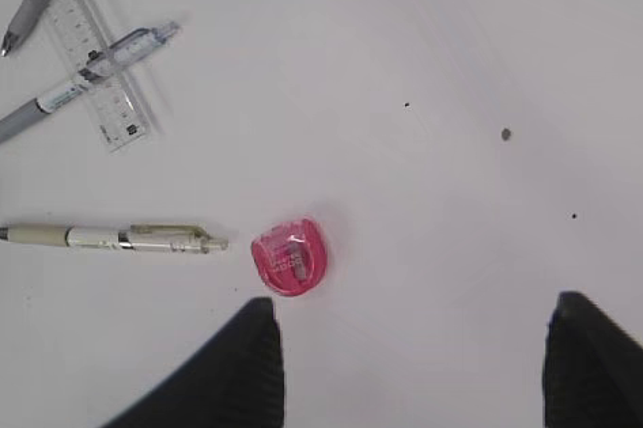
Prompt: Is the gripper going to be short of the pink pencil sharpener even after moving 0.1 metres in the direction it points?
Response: Yes

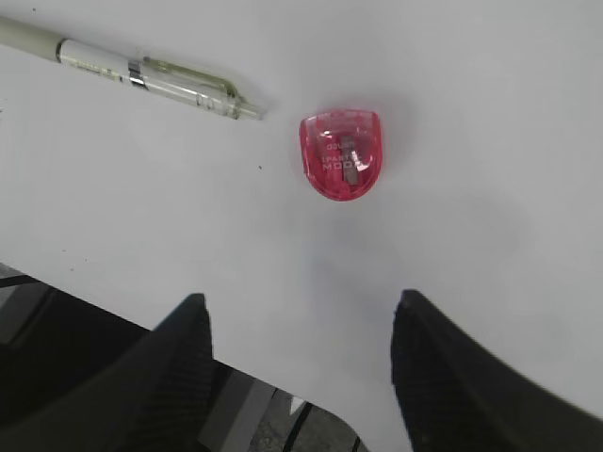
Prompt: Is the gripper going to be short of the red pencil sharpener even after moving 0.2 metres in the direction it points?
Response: No

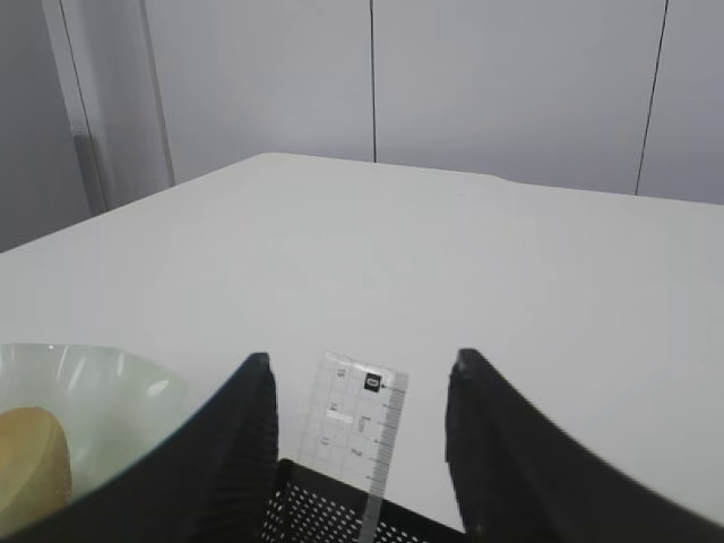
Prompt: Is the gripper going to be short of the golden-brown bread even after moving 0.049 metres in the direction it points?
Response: Yes

